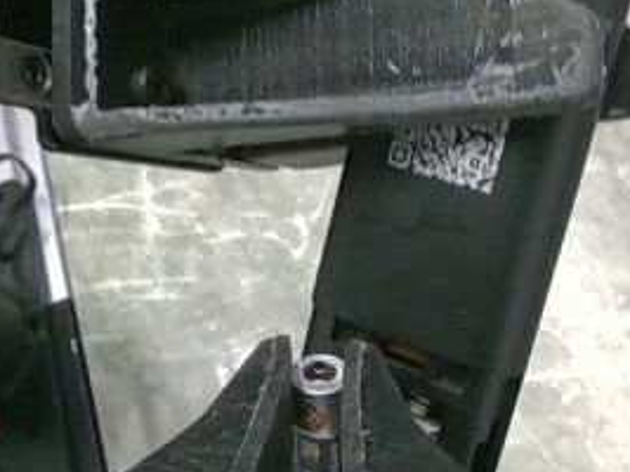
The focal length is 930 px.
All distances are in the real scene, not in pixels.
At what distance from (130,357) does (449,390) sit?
330mm

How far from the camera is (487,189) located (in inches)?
5.57

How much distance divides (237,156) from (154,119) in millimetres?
39

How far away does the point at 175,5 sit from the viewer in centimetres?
15.8

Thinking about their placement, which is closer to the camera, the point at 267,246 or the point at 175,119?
the point at 175,119

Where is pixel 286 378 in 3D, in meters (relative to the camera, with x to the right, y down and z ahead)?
(-0.004, 0.019, 0.126)

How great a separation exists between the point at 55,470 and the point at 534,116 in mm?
352

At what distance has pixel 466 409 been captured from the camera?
0.146m

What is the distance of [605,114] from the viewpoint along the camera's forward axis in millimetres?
145

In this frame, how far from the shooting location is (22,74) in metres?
0.154

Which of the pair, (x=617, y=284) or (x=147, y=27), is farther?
(x=617, y=284)

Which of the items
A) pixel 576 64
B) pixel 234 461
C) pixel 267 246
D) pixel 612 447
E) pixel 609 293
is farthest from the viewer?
pixel 267 246

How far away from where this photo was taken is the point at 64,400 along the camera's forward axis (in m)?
0.450

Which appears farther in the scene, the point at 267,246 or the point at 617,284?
the point at 267,246

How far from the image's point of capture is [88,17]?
0.152m

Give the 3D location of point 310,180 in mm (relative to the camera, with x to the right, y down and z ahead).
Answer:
(-2, -28, 472)

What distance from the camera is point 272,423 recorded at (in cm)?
10.7

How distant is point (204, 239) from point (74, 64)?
32.4cm

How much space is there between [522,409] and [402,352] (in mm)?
252

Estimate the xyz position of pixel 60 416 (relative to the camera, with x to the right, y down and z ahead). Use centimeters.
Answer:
(-12.0, 8.6, 44.3)

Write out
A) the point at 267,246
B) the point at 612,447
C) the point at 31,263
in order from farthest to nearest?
the point at 31,263
the point at 267,246
the point at 612,447

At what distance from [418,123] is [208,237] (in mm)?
341

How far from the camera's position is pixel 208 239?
0.474m
